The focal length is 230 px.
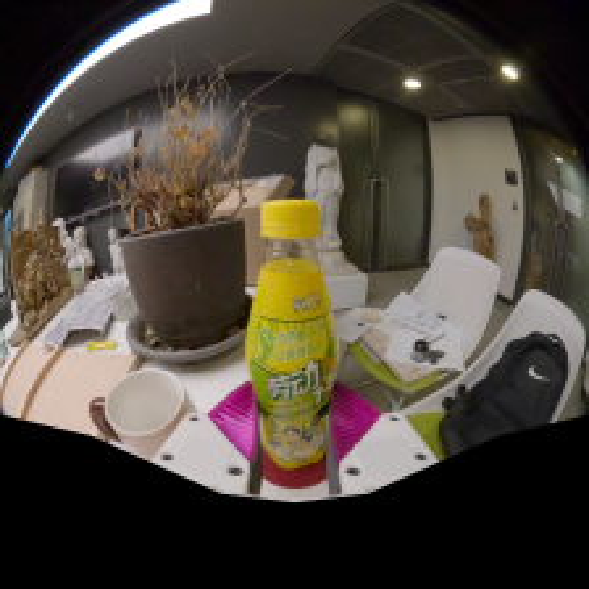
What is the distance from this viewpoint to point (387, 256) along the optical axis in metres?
3.17

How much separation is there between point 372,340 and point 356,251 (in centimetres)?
238.1

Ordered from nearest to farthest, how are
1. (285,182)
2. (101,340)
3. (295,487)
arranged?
(295,487) → (101,340) → (285,182)

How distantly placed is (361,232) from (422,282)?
2096 millimetres

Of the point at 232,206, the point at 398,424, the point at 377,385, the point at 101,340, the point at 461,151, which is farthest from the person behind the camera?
the point at 461,151

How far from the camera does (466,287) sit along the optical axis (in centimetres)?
77.1

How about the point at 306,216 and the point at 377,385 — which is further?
the point at 377,385

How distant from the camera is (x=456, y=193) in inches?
98.84

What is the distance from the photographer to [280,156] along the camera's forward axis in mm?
2165

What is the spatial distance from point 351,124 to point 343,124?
11.8cm

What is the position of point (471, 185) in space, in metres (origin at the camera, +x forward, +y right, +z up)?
(2.175, 2.472, 1.513)

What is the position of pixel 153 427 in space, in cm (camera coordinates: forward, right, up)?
(18.7, -15.9, -15.0)

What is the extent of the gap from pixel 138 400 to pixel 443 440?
63.3 cm

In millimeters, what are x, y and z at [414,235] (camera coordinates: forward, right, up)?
(3148, 1849, 906)

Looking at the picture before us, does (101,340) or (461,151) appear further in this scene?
(461,151)

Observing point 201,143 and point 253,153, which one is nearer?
point 201,143

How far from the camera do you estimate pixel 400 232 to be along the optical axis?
3074mm

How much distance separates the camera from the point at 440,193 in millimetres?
2827

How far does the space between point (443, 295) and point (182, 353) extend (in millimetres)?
1041

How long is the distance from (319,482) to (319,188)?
6.856 ft

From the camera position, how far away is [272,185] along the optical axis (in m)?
0.62

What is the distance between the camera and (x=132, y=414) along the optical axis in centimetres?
16.2

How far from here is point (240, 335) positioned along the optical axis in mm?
342
